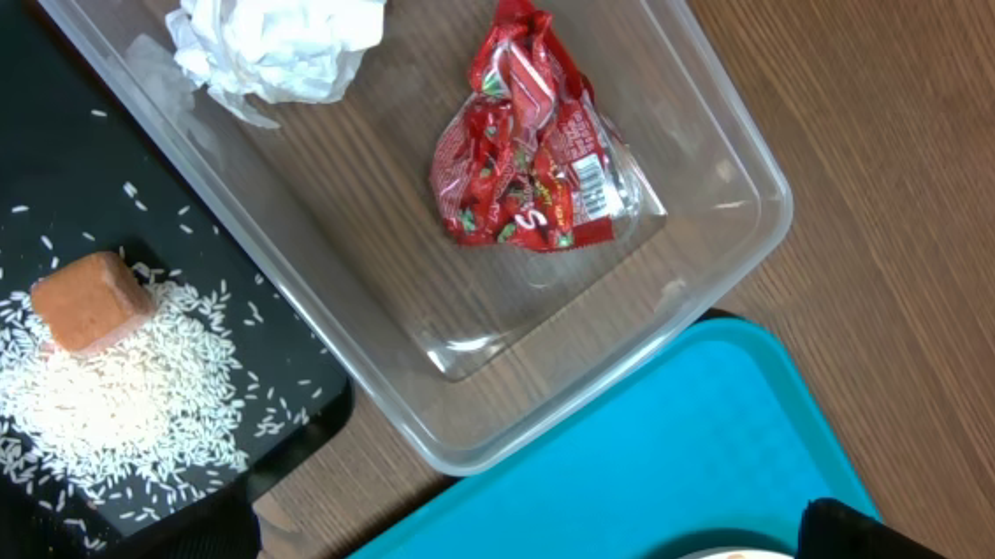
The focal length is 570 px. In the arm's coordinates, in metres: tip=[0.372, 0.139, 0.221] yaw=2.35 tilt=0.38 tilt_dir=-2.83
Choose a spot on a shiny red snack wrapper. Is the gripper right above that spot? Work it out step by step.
Shiny red snack wrapper: pixel (533, 194)
Where the gripper would land: (455, 332)
Offset right in the picture ≈ 0.038 m
Offset up in the picture ≈ 0.074 m
Picture right, in the arm's axes = (cos(yaw), sin(yaw)) = (cos(2.35), sin(2.35)) = (-0.703, 0.711)
Picture up, in the arm's axes = (-sin(yaw), cos(yaw)) = (-0.711, -0.703)
Move = offset right * picture right + offset up * picture up = 0.038 * (-0.703, 0.711) + 0.074 * (-0.711, -0.703) = (-0.079, -0.025) m
New position = tip + move = (0.372, 0.139) + (-0.079, -0.025) = (0.293, 0.114) m
Length of the move = sqrt((-0.079)^2 + (-0.025)^2) = 0.083 m
Lined up (within 0.02 m)? 0.083 >= 0.02, so no
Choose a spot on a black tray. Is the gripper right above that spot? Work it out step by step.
Black tray: pixel (57, 157)
Where the gripper would land: (455, 332)
Offset right in the picture ≈ -0.191 m
Offset up in the picture ≈ 0.089 m
Picture right, in the arm's axes = (cos(yaw), sin(yaw)) = (cos(2.35), sin(2.35)) = (-0.703, 0.711)
Picture up, in the arm's axes = (-sin(yaw), cos(yaw)) = (-0.711, -0.703)
Move = offset right * picture right + offset up * picture up = -0.191 * (-0.703, 0.711) + 0.089 * (-0.711, -0.703) = (0.071, -0.198) m
New position = tip + move = (0.372, 0.139) + (0.071, -0.198) = (0.443, -0.059) m
Length of the move = sqrt(0.071^2 + (-0.198)^2) = 0.210 m
Lined up (within 0.02 m)? 0.210 >= 0.02, so no
